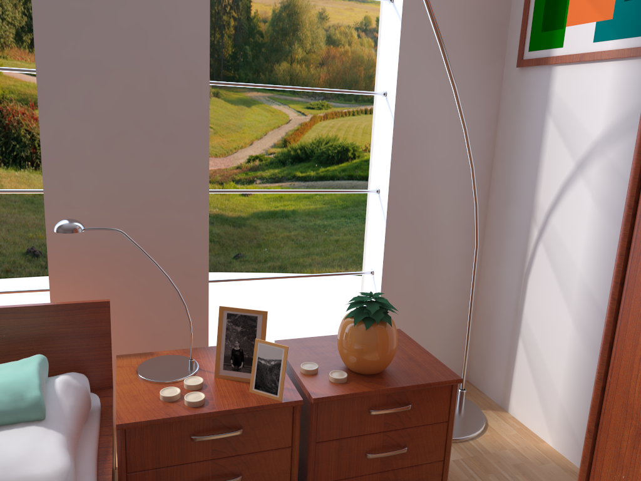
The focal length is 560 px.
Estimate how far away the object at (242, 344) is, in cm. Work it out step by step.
Edge pixels: (241, 308), (241, 381)
Physical size ≈ 19.2 cm
Size in pixels = 381 − 308 = 73 px
Distance from the camera = focal length × physical size / size in pixels = 560 × 19.2 / 73 = 147.3 cm
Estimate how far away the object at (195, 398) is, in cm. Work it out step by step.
Edge pixels: (184, 399), (205, 399)
Physical size ≈ 5.1 cm
Size in pixels = 205 − 184 = 21 px
Distance from the camera = focal length × physical size / size in pixels = 560 × 5.1 / 21 = 136.0 cm
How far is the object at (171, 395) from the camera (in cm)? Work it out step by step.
Edge pixels: (159, 394), (180, 394)
Physical size ≈ 5.2 cm
Size in pixels = 180 − 159 = 21 px
Distance from the camera = focal length × physical size / size in pixels = 560 × 5.2 / 21 = 138.7 cm
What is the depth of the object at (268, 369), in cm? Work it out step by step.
Edge pixels: (272, 342), (266, 397)
Physical size ≈ 13.7 cm
Size in pixels = √((272 − 266)² + (397 − 342)²) = 55 px
Distance from the camera = focal length × physical size / size in pixels = 560 × 13.7 / 55 = 139.5 cm
